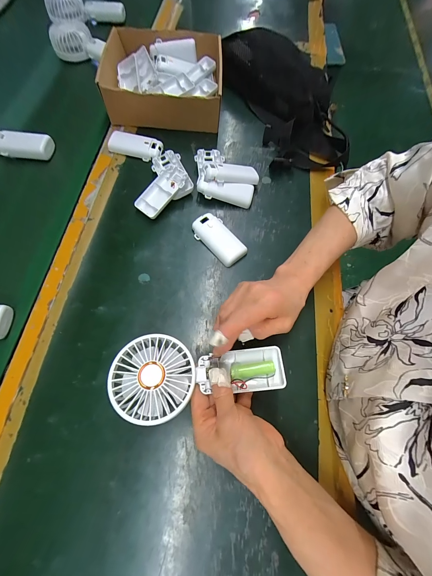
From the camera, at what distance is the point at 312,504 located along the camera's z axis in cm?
20.5

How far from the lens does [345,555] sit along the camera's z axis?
7.65 inches

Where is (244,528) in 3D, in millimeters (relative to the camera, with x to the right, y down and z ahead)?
(30, 254, 254)

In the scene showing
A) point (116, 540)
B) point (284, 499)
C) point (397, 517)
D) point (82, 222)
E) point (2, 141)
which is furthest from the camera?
point (2, 141)

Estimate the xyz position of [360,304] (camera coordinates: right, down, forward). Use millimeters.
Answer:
(160, 19, 267)

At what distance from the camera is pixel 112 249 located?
367 mm

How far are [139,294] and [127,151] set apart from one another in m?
0.279

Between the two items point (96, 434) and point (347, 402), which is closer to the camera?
point (347, 402)

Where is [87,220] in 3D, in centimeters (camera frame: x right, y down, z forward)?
(-20.5, -10.8, 38.4)

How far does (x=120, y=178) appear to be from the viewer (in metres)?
0.422

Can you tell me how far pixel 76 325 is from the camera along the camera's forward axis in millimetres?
325

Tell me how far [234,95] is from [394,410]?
617 millimetres

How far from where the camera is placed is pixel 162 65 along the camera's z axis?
48.2cm

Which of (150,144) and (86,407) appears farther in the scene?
(150,144)

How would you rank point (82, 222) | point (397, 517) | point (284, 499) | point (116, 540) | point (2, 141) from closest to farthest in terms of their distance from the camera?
point (397, 517), point (284, 499), point (116, 540), point (82, 222), point (2, 141)

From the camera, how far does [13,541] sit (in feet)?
0.807

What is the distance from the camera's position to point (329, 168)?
0.444 meters

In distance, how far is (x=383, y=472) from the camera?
0.185 m

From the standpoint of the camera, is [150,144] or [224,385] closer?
[224,385]

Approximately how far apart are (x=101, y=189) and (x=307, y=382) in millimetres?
436

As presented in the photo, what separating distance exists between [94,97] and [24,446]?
2.093ft

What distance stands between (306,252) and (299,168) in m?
0.229

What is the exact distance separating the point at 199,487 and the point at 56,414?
187mm
